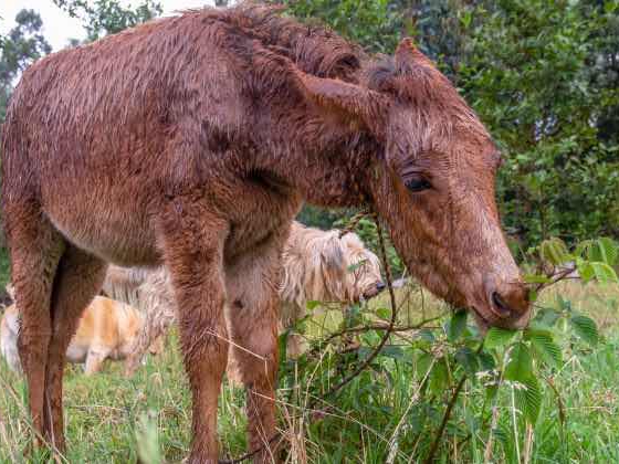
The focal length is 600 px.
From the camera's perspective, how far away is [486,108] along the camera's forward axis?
7.45 m

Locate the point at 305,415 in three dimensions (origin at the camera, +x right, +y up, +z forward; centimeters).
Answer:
(-2, -72, 237)

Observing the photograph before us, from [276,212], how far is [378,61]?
698mm

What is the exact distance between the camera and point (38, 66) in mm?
3135

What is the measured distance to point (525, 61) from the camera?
25.6 ft

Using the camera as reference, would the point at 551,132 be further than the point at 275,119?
Yes

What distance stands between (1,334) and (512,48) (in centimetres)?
690

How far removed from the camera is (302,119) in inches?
83.8

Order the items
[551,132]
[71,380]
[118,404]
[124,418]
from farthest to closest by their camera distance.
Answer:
[551,132] > [71,380] > [118,404] > [124,418]

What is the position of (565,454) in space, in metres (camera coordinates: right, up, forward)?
(0.95, -0.83, 2.30)

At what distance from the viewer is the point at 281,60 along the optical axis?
224 centimetres

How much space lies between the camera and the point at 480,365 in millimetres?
1875

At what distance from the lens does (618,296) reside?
289 inches

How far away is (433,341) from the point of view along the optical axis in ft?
6.97

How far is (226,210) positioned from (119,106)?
0.66 metres

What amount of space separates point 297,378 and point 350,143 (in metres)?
1.17

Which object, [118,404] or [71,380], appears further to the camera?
[71,380]

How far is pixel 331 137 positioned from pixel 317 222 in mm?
10452

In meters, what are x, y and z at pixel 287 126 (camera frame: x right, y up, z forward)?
(-0.08, 0.38, 2.16)

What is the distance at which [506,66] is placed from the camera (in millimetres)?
7826

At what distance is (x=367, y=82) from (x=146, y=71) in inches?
37.4

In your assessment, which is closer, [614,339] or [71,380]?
[614,339]

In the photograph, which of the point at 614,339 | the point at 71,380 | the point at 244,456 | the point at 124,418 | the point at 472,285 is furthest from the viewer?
the point at 71,380
